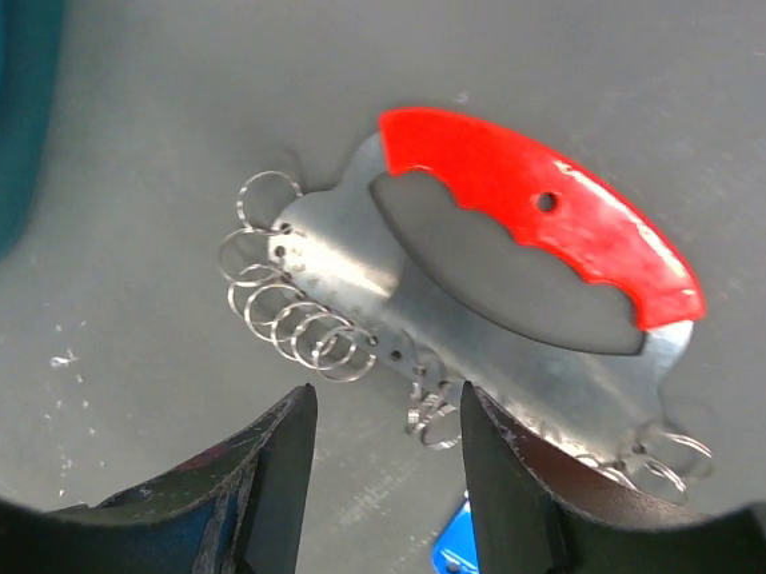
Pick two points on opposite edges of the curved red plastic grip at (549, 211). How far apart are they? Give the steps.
Physical size ≈ 11.7 cm
Edge pixels: (389, 110), (703, 308)
Size in the image = sqrt((703 - 389)^2 + (308 - 110)^2) = 371 px
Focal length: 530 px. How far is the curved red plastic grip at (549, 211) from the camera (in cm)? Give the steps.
Depth = focal length * physical size / size in the image = 530 * 11.7 / 371 = 16.7 cm
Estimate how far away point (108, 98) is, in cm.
19.2
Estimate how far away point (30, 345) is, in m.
0.225
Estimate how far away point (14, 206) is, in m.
0.209
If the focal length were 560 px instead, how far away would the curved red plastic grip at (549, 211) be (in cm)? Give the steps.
Depth = focal length * physical size / size in the image = 560 * 11.7 / 371 = 17.7 cm
